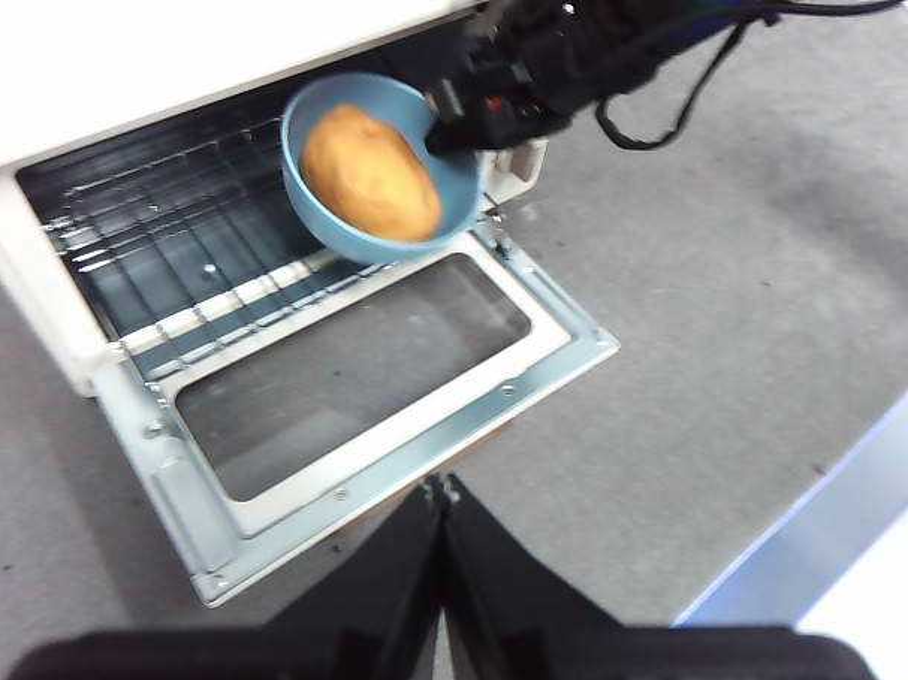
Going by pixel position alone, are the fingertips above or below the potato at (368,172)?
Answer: below
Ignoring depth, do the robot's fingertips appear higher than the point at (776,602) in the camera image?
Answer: yes
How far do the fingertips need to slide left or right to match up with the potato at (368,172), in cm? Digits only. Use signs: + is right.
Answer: -4.3
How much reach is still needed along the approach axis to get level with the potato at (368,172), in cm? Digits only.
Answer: 30.6
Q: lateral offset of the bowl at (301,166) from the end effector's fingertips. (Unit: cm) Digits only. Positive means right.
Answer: -8.5
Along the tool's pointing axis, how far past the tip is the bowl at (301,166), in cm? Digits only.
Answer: 32.2
